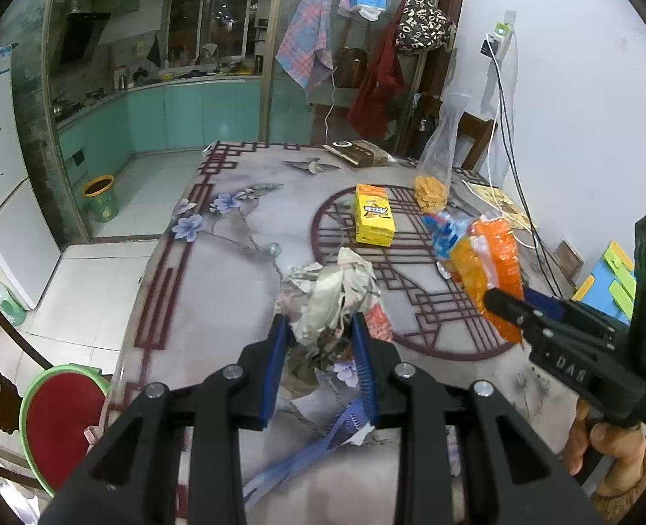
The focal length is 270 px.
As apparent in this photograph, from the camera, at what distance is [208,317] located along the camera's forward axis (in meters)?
0.28

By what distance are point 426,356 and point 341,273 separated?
0.22m

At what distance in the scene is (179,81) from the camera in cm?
174.7

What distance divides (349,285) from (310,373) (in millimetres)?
47

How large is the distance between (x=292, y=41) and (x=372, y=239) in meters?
0.90

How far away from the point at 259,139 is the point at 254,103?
1404 mm

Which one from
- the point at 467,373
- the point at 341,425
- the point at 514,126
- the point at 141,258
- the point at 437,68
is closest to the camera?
the point at 341,425

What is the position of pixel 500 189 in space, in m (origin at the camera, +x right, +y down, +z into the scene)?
(0.598, -0.241, 0.724)

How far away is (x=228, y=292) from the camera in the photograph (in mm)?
310

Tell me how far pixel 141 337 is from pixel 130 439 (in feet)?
0.83

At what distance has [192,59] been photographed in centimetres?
197.6

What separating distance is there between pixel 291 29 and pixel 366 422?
1167 mm

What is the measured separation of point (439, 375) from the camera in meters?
0.27

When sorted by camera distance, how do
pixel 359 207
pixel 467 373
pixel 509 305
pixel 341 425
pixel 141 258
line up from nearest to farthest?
pixel 509 305 < pixel 341 425 < pixel 467 373 < pixel 359 207 < pixel 141 258

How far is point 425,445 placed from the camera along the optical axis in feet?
0.15

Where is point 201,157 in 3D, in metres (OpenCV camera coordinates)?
(-1.149, -0.982, 2.171)

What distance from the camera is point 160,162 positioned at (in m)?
2.04

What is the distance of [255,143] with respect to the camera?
25.87 inches

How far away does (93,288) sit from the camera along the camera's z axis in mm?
1026

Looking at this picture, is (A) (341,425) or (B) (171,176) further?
(B) (171,176)

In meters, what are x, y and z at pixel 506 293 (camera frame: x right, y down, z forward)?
(0.132, 0.023, 0.157)

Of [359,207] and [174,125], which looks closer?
[359,207]

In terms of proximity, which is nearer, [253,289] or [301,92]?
[253,289]
